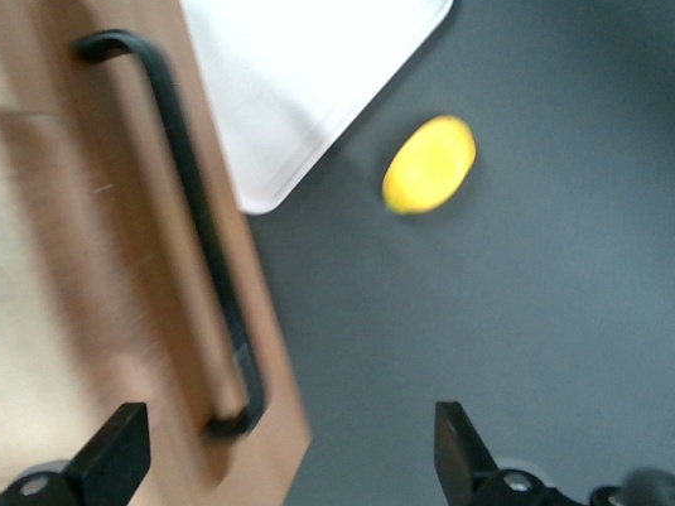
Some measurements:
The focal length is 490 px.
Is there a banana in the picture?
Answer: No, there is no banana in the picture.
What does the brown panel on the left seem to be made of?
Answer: It seems to be made of wood.
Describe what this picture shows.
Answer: A yellow, lemon-like object lies on a dark grey surface near a white tray-like item, with a wooden panel bearing a black handle on the left and black gripper fingers at the bottom edge.
What is the depth value of the spot at pixel (493, 388), in centimeters? Roughly is fine. Spell it out.
Answer: forty-five centimetres
Estimate the camera's range to the spot at pixel (126, 351). (Unit: centimeters) Roughly is fine. Spell it out.
Answer: eighteen centimetres
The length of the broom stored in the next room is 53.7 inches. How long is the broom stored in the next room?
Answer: The broom is 53.7 inches long.
How do the handle at (201, 221) and the spot at pixel (610, 4) compare, which is closer to the camera?
Answer: the handle at (201, 221)
Distance from the handle at (201, 221) to the spot at pixel (538, 149), in centimeters? Roughly is fine. Spell it out.
Answer: twenty-nine centimetres
